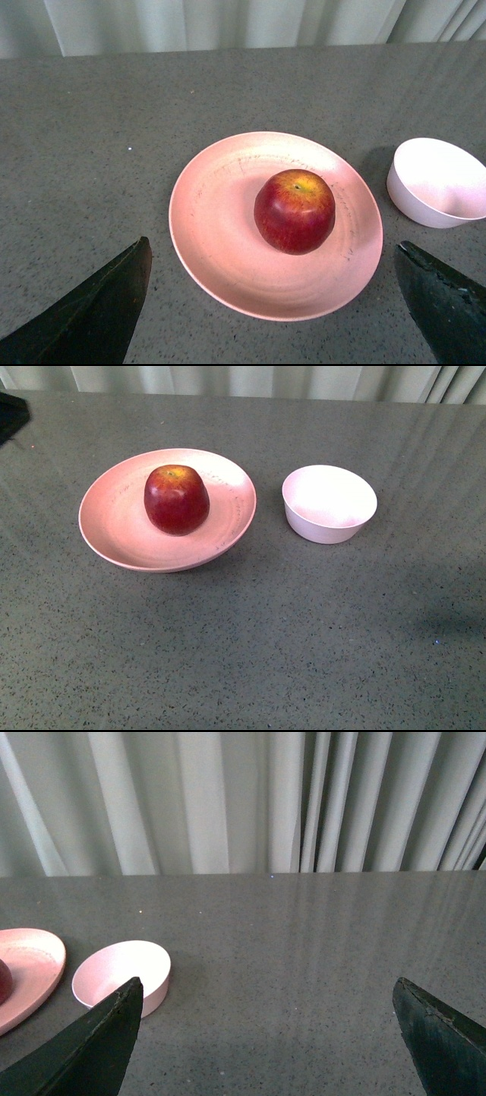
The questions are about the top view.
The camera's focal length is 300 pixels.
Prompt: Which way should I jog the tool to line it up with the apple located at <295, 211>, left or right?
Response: Looks like right.

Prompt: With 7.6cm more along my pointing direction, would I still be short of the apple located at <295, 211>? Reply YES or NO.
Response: YES.

